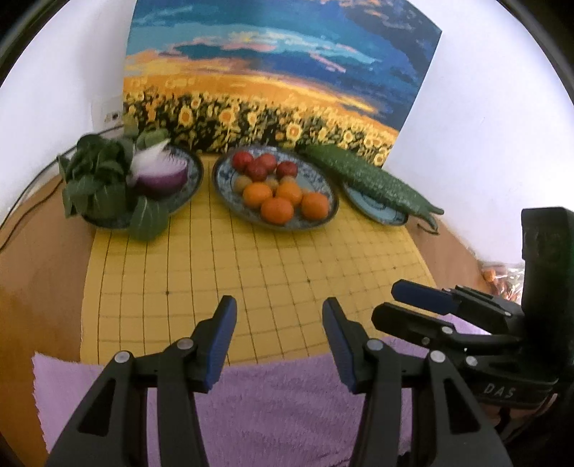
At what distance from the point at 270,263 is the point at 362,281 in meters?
0.115

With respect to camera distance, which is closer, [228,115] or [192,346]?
[192,346]

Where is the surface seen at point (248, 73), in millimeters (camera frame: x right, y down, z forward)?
(-41, -241, 237)

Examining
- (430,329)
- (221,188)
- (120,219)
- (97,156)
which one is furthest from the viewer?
(221,188)

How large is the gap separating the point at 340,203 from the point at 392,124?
0.212 metres

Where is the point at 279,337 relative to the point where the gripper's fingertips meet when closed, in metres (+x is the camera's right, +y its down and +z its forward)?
(0.002, 0.049, 0.055)

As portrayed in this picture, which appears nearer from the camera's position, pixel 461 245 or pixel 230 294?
pixel 230 294

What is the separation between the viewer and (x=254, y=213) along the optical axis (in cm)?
25.0

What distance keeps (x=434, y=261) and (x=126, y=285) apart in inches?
18.20

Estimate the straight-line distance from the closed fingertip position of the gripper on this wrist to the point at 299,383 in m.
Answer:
0.087

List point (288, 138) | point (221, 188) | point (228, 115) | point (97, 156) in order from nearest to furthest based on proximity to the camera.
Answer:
point (97, 156) → point (221, 188) → point (228, 115) → point (288, 138)

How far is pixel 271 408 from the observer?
139 mm

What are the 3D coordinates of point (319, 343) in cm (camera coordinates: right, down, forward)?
(4.0, 9.4, 19.1)

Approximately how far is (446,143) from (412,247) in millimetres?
256

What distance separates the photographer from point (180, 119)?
0.265 meters

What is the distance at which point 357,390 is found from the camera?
0.061 m

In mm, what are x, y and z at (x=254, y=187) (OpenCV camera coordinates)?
(-26, -64, 243)

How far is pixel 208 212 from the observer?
248mm

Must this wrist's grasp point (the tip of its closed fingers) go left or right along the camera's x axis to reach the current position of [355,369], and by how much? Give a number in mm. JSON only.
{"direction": "right", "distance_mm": 28}

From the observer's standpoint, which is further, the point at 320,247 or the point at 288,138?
the point at 288,138

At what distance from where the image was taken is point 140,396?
55 mm

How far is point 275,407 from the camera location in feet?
0.459

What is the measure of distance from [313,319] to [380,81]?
15.13 inches

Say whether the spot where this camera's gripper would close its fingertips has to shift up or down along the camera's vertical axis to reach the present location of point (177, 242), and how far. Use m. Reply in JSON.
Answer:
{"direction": "up", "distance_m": 0.037}

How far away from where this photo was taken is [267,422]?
0.131 metres

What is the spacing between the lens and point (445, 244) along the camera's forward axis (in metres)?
0.381

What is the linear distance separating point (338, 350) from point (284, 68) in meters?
0.337
